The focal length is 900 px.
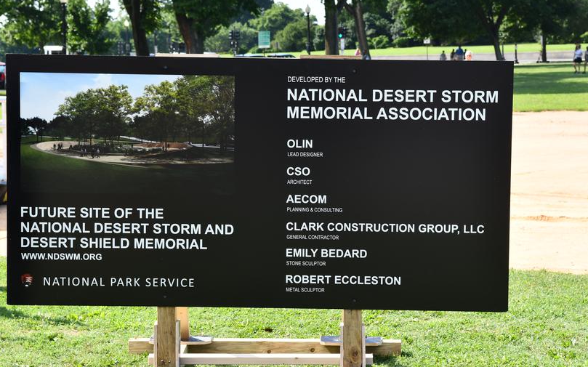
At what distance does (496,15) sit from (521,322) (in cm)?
6522

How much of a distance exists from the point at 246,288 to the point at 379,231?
29.7 inches

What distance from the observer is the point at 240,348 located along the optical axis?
5250 millimetres

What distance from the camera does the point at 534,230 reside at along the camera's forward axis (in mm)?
10394

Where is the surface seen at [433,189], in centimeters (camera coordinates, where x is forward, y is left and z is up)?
(463, -72, -3)

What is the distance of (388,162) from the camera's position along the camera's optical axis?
4.62 m

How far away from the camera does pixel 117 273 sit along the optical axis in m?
4.70

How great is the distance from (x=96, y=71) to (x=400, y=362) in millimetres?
2511

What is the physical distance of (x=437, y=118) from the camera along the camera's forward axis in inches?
180

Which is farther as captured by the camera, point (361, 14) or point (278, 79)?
point (361, 14)

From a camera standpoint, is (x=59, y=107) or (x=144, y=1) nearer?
(x=59, y=107)

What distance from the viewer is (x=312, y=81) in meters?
4.59

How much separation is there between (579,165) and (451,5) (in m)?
47.5

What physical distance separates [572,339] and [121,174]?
3.19 metres

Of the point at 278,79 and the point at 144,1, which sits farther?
the point at 144,1

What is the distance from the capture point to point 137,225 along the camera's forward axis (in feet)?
15.3

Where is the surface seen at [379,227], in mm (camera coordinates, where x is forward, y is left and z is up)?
(4646, -440, -229)

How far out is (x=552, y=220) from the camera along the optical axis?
11.0 meters

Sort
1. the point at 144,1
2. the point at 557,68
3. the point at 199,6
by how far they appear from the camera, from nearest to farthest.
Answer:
the point at 199,6 → the point at 144,1 → the point at 557,68

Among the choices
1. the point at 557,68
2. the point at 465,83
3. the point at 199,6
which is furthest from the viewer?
the point at 557,68

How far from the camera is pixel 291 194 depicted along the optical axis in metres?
4.65

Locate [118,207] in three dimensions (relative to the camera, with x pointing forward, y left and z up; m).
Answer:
(4.66, 0.91, -0.12)

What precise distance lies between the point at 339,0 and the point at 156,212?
44378 mm
